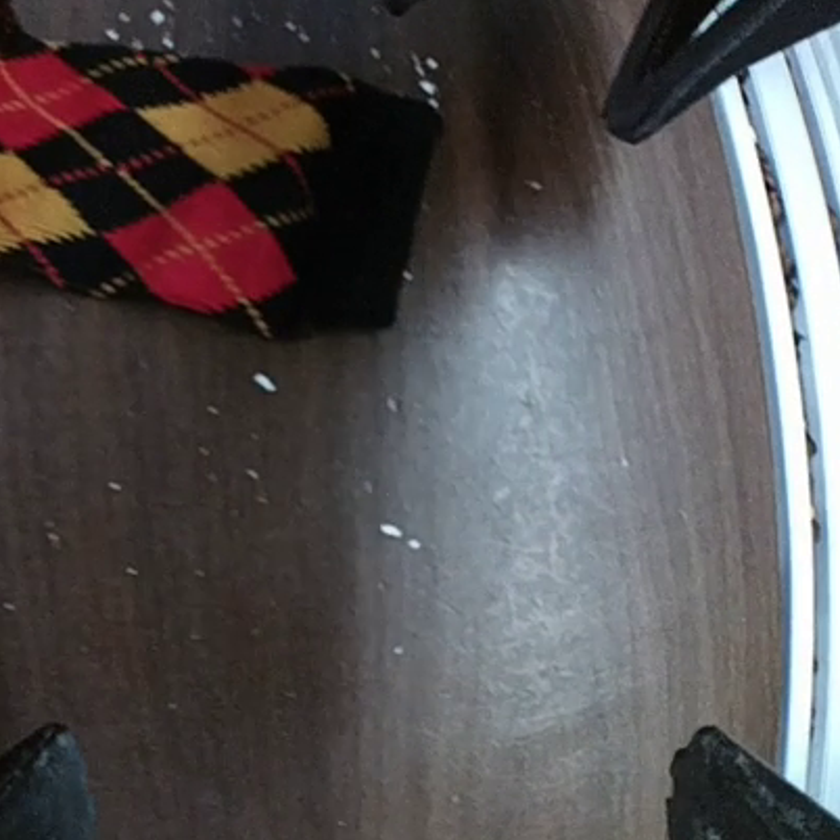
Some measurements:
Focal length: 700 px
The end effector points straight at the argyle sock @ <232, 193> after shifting 0.039 metres left and 0.067 metres up.
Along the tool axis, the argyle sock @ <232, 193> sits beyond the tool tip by 0.119 metres.
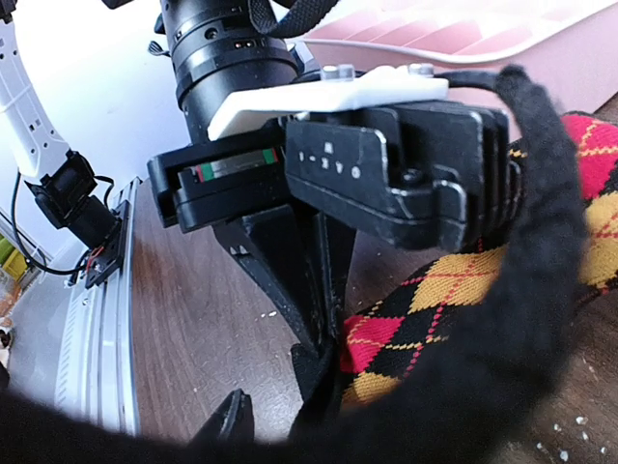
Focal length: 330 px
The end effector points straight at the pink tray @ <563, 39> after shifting 0.128 metres right and 0.132 metres up.
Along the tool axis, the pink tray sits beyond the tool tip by 0.084 metres.
